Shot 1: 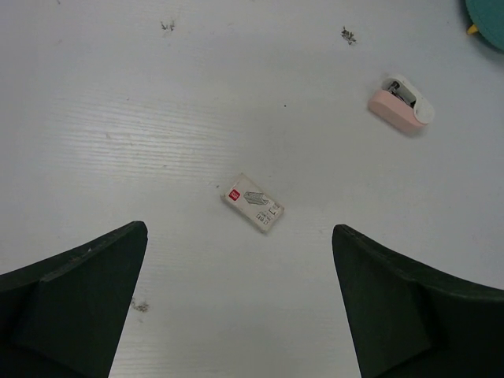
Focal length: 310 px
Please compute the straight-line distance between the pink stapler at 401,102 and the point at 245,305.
approx 26.2 centimeters

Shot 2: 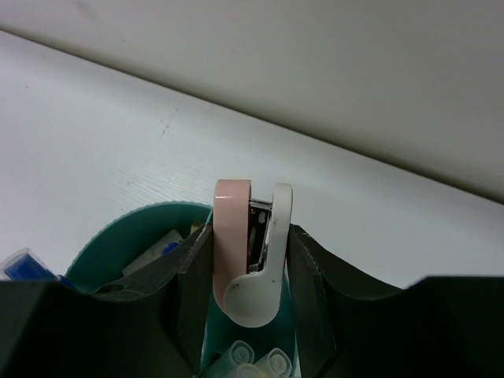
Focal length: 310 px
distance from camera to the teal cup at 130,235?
That's 21.8 centimeters.

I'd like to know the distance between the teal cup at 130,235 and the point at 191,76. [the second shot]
My estimate is 17.1 centimeters.

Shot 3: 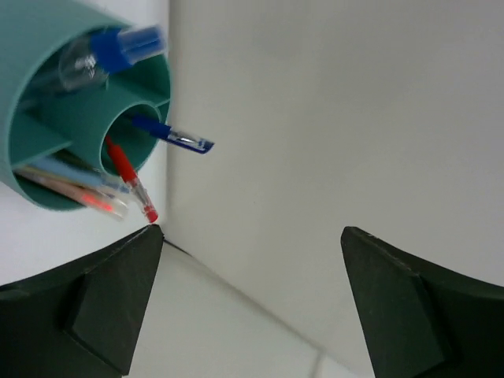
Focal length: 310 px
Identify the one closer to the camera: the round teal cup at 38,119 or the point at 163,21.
The round teal cup at 38,119 is in front.

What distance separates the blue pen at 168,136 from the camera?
23.7 centimeters.

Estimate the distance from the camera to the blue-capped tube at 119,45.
It's 17.0 centimeters away.

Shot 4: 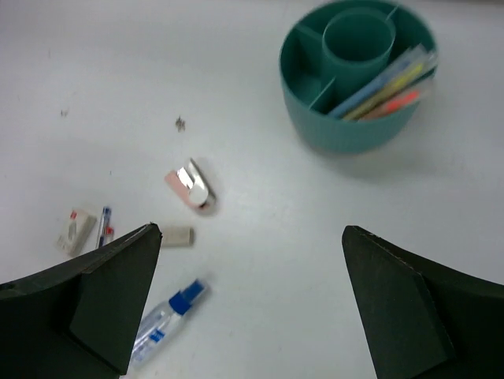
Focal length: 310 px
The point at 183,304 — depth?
Maybe 33.0 centimeters.

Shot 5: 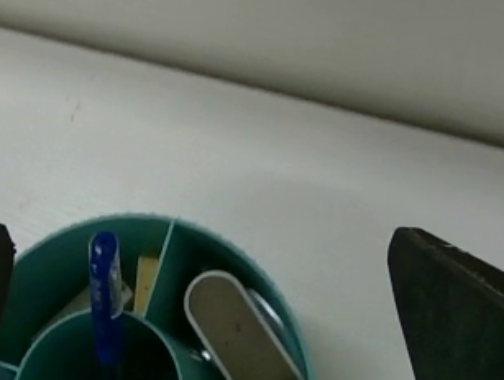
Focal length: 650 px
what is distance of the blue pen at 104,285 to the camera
It's about 20.6 centimeters away.

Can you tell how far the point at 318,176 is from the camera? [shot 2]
I'd say 28.8 centimeters.

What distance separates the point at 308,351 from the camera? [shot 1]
29.7 centimeters from the camera.

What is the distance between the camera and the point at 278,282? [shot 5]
The depth is 35.2 centimeters.

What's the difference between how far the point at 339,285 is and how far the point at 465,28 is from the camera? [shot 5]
Something like 5.7 centimeters.

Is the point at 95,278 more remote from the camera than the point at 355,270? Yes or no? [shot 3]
No.

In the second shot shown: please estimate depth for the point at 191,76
Roughly 30.7 centimeters from the viewpoint.

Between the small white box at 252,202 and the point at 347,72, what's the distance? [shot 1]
My estimate is 18.6 centimeters.

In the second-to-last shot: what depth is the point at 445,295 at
Maybe 7.0 centimeters.

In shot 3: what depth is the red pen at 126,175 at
Around 22.9 centimeters.

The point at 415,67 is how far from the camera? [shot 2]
Estimated at 18.2 centimeters.

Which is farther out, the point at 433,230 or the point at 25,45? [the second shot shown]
The point at 25,45 lies farther out.

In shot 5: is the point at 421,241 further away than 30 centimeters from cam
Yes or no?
No.

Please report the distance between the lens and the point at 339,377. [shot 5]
That's 33.2 centimeters.

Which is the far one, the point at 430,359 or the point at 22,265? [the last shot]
Looks like the point at 22,265.

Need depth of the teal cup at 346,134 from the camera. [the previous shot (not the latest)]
I'd estimate 29.8 centimeters.

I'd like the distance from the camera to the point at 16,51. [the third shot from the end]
Somewhere near 15.9 centimeters.

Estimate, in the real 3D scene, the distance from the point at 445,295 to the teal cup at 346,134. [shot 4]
Straight line: 24.6 centimeters.

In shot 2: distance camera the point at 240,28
I'd estimate 21.5 centimeters.

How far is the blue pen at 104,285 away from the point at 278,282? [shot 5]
Looks like 15.9 centimeters.

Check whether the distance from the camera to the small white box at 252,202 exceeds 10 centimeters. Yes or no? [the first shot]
Yes.

